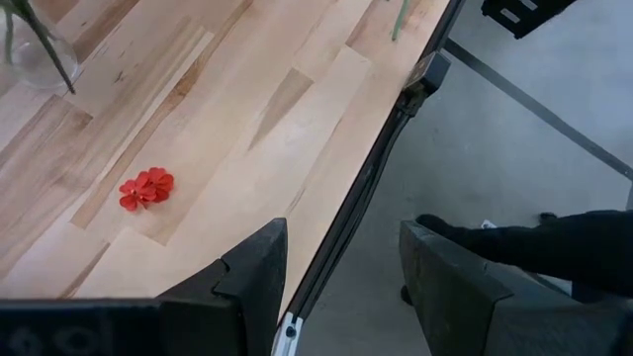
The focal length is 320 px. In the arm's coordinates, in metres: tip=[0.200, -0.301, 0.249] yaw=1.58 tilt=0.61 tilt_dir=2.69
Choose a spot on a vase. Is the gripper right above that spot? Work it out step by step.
Vase: pixel (27, 59)
Going straight down, the gripper lands at: (258, 240)
Error right in the picture ≈ -0.236 m
Error up in the picture ≈ 0.177 m
Picture right, in the arm's axes = (cos(yaw), sin(yaw)) = (cos(1.58), sin(1.58)) = (-0.009, 1.000)
Picture up, in the arm's axes = (-sin(yaw), cos(yaw)) = (-1.000, -0.009)
Move = error right · picture right + error up · picture up = -0.236 · (-0.009, 1.000) + 0.177 · (-1.000, -0.009) = (-0.175, -0.238) m
Goal = tip + move = (0.200, -0.301) + (-0.175, -0.238) = (0.025, -0.539) m
Distance to move = √((-0.175)² + (-0.238)²) = 0.295 m
Lined up (within 0.02 m)? 0.295 ≥ 0.02, so no
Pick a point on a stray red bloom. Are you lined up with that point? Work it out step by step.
Stray red bloom: pixel (145, 189)
Going straight down, the gripper lands at: (258, 240)
Error right in the picture ≈ -0.115 m
Error up in the picture ≈ 0.049 m
Picture right, in the arm's axes = (cos(yaw), sin(yaw)) = (cos(1.58), sin(1.58)) = (-0.009, 1.000)
Picture up, in the arm's axes = (-sin(yaw), cos(yaw)) = (-1.000, -0.009)
Move = error right · picture right + error up · picture up = -0.115 · (-0.009, 1.000) + 0.049 · (-1.000, -0.009) = (-0.048, -0.115) m
Goal = tip + move = (0.200, -0.301) + (-0.048, -0.115) = (0.152, -0.416) m
Distance to move = √((-0.048)² + (-0.115)²) = 0.125 m
Lined up (within 0.02 m)? 0.125 ≥ 0.02, so no
